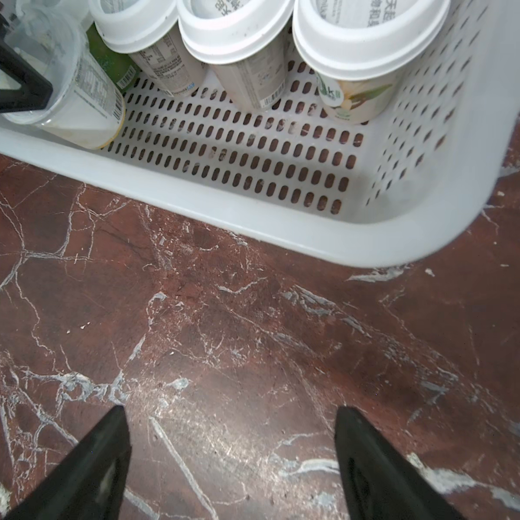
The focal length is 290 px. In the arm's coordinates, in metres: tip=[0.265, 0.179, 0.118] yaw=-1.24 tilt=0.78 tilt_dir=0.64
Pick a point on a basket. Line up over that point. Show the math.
Basket: pixel (226, 212)
Going straight down, the gripper lands at: (278, 382)
Error right in the image ≈ -0.003 m
Error up in the image ≈ 0.069 m
Image right, in the arm's axes = (cos(yaw), sin(yaw)) = (cos(-1.24), sin(-1.24)) = (0.325, -0.946)
Image up, in the arm's axes = (-sin(yaw), cos(yaw)) = (0.946, 0.325)
Move = error right * image right + error up * image up = -0.003 * (0.325, -0.946) + 0.069 * (0.946, 0.325) = (0.064, 0.025) m
New position = tip + move = (0.265, 0.179) + (0.064, 0.025) = (0.329, 0.204) m
Distance to move = sqrt(0.064^2 + 0.025^2) = 0.069 m
Lined up to begin with (within 0.02 m)? 0.069 >= 0.02, so no
